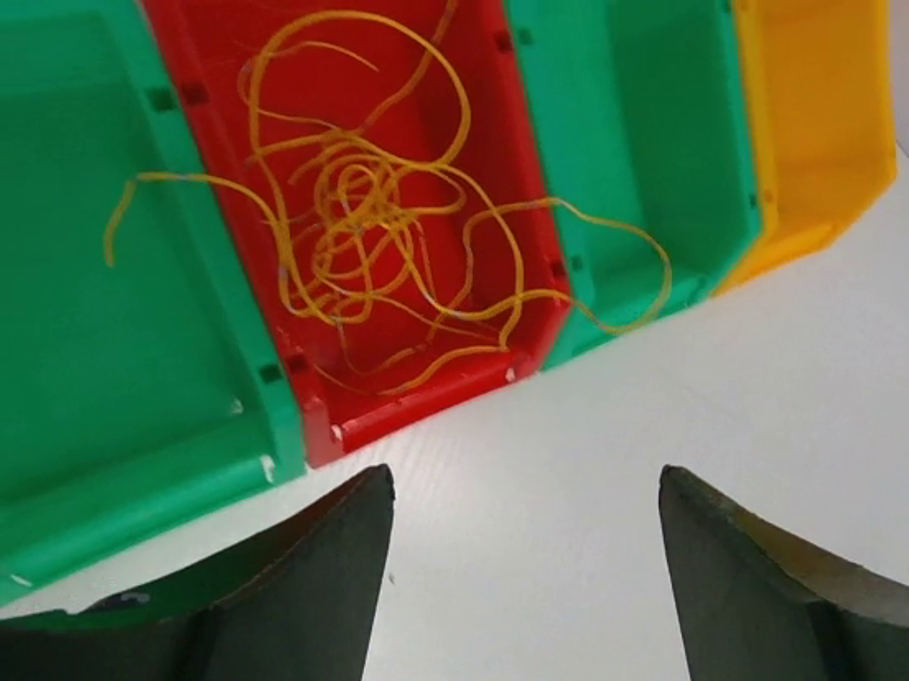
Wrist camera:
Comparing the yellow bin at x=814, y=56 with the green tray at x=149, y=407, the object closer to the gripper's fingertips is the green tray.
The answer for where the green tray at x=149, y=407 is vertically in the image relative to the red tray at x=298, y=89 is down.
Which way the green tray at x=149, y=407 moves to reach the red tray at x=298, y=89, left or right in the image: right.
